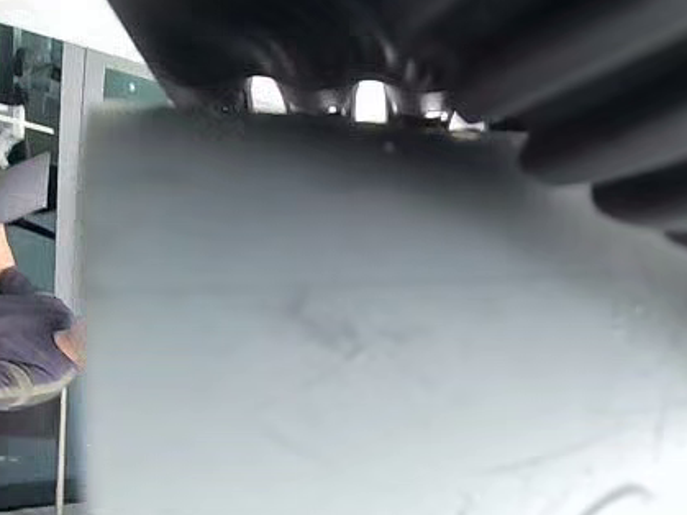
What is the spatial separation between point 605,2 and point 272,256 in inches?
1.92

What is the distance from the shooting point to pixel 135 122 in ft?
0.24

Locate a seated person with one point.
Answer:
(0, 346)

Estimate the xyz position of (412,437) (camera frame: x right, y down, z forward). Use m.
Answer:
(0.009, 0.025, 0.066)

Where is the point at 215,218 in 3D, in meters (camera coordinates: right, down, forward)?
(-0.016, -0.005, 0.068)

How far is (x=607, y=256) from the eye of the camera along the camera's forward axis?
0.07 metres

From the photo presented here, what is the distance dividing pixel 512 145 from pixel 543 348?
0.03m

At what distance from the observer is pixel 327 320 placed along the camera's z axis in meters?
0.07

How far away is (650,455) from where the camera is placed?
0.219 ft

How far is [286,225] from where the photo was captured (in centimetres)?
6.9

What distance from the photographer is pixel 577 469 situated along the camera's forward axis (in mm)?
65

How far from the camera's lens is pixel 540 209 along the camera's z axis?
0.07m

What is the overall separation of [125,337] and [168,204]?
17 mm

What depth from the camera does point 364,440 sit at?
6.7 cm

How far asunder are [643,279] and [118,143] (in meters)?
0.08
